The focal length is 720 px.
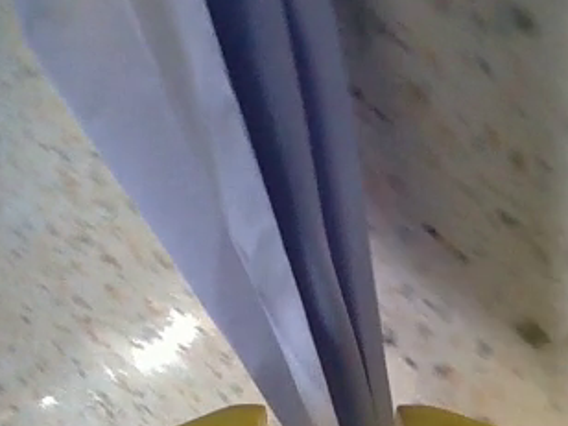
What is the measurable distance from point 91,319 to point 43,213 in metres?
0.028

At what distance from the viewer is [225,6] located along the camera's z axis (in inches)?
4.02

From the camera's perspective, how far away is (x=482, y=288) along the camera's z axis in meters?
0.089

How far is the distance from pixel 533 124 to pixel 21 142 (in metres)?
0.133

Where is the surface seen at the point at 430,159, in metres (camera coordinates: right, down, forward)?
(0.018, -0.007, 0.089)

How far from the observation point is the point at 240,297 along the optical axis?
12.1cm

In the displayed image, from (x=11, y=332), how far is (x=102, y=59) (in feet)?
0.368

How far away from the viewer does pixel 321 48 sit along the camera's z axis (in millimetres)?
95

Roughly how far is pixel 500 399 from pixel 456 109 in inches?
1.47

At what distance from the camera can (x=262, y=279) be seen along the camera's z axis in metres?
0.114

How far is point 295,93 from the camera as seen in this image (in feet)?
0.322

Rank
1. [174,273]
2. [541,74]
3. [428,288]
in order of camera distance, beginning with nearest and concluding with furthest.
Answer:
1. [541,74]
2. [428,288]
3. [174,273]

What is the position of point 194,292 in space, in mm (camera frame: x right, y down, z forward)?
(-16, 14, 131)

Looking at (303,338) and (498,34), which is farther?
(303,338)

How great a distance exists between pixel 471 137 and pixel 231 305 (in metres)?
0.056

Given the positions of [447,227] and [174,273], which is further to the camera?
[174,273]

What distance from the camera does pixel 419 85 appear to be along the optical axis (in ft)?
0.286

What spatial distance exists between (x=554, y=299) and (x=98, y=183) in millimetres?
100

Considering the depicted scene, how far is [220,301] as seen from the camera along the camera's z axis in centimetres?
12.6

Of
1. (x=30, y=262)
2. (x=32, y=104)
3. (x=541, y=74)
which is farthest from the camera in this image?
(x=30, y=262)

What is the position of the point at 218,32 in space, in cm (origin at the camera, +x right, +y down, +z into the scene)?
(-1.0, -2.7, 10.5)

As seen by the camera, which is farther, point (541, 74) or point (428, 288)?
point (428, 288)

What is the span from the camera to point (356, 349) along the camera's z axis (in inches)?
4.06
